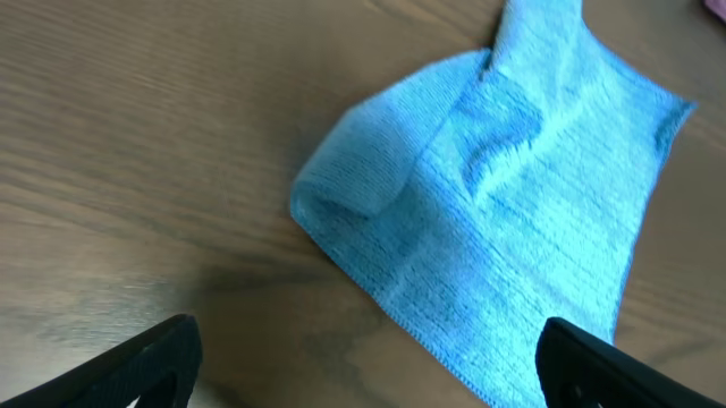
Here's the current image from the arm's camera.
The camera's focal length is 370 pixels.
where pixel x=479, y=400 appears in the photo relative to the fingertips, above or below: below
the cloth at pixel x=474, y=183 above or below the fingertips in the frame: above
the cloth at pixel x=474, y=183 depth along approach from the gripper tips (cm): 13.9
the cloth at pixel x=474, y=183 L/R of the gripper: right
